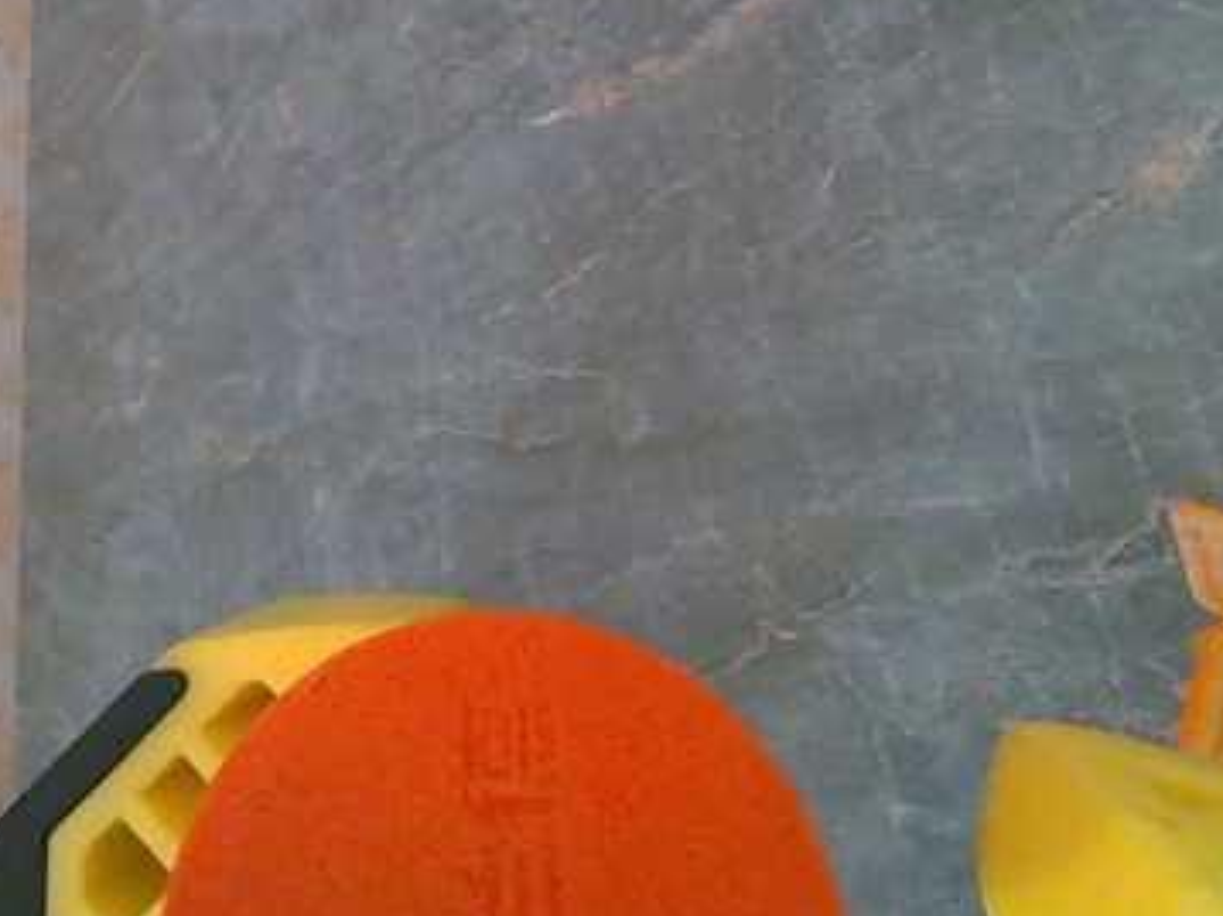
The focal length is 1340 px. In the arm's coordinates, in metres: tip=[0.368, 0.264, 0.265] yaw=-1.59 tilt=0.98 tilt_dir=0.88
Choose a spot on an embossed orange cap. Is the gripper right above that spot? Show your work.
Embossed orange cap: at (500, 869)
Where the gripper would land: (472, 778)
Error right in the image ≈ 0.002 m
Error up in the image ≈ -0.006 m
Image right, in the arm's axes = (cos(yaw), sin(yaw)) = (cos(-1.59), sin(-1.59)) = (-0.019, -1.000)
Image up, in the arm's axes = (-sin(yaw), cos(yaw)) = (1.000, -0.019)
Move = error right × image right + error up × image up = 0.002 × (-0.019, -1.000) + (-0.006) × (1.000, -0.019) = (-0.006, -0.002) m
Goal = tip + move = (0.368, 0.264) + (-0.006, -0.002) = (0.362, 0.262) m
Distance to move = √((-0.006)² + (-0.002)²) = 0.006 m
Lined up (within 0.02 m)? 0.006 < 0.02, so yes
